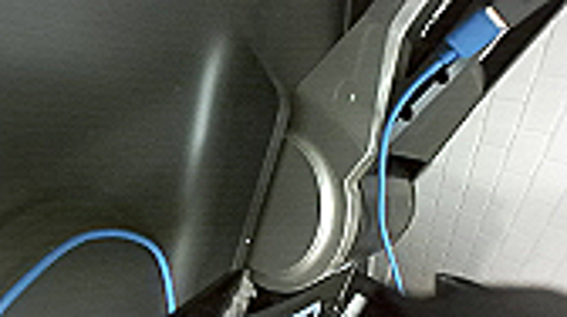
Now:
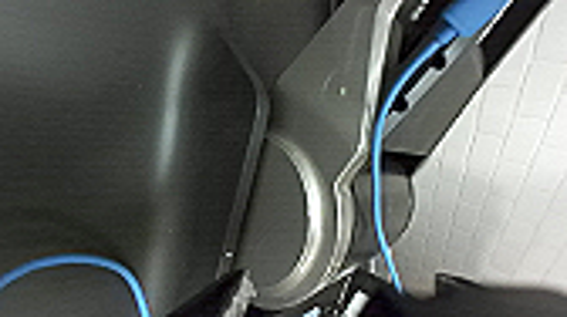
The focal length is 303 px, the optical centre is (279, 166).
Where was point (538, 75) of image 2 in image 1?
[543, 90]
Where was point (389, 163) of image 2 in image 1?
[394, 166]
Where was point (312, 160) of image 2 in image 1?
[325, 159]
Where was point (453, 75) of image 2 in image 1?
[456, 89]
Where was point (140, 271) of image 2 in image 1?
[167, 252]
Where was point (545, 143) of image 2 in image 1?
[547, 156]
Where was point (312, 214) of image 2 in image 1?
[323, 208]
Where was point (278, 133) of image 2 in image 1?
[296, 133]
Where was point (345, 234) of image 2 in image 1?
[352, 228]
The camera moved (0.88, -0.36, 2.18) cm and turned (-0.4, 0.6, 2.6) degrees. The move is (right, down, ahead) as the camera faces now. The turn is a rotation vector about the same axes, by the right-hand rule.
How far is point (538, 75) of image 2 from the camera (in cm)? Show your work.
Match in image 1: (543, 90)
Lens distortion: small
Without the rotation = (543, 90) rotated by (0.4, -0.6, -2.6) degrees = (534, 77)
Disparity in x = 534 - 538 = -4 px, too small to triangulate
Depth by eye ≈ 73.1 cm
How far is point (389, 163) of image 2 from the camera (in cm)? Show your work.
Match in image 1: (394, 166)
Lens distortion: small
Without the rotation = (394, 166) rotated by (0.4, -0.6, -2.6) degrees = (390, 159)
Disparity in y = 159 - 163 = -4 px, too small to triangulate
Depth by eye ≈ 25.5 cm
